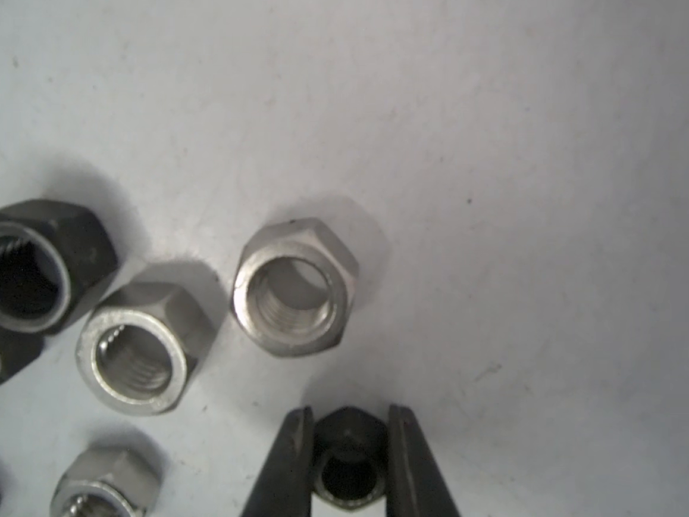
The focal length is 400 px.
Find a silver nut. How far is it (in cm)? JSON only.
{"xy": [296, 279], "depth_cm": 8.6}
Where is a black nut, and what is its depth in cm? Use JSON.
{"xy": [10, 264], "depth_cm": 8.3}
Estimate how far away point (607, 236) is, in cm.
8.2
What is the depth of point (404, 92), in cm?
7.8
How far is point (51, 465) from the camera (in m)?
0.102
